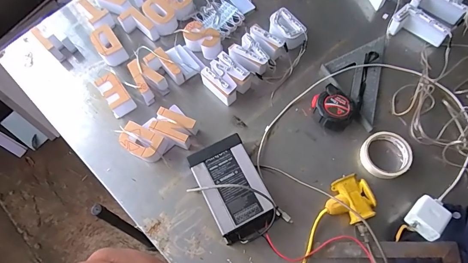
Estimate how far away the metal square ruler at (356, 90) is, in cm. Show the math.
Edge pixels: (381, 36), (367, 132)
True span ~ 21.3 cm
Span in the image = sqrt((381 - 367)**2 + (132 - 36)**2) = 97 px
Focal length ~ 320 px
Depth = focal length * true span / span in the image = 320 * 21.3 / 97 = 70.3 cm
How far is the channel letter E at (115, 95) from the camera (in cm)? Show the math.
Edge pixels: (102, 76), (127, 114)
True span ~ 9.8 cm
Span in the image = sqrt((127 - 102)**2 + (114 - 76)**2) = 45 px
Depth = focal length * true span / span in the image = 320 * 9.8 / 45 = 69.7 cm
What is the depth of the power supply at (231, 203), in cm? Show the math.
Edge pixels: (210, 145), (254, 236)
True span ~ 18.9 cm
Span in the image = sqrt((254 - 210)**2 + (236 - 145)**2) = 101 px
Depth = focal length * true span / span in the image = 320 * 18.9 / 101 = 59.9 cm
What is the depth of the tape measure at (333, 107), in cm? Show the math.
Edge pixels: (315, 95), (349, 123)
True span ~ 9.2 cm
Span in the image = sqrt((349 - 315)**2 + (123 - 95)**2) = 44 px
Depth = focal length * true span / span in the image = 320 * 9.2 / 44 = 66.9 cm
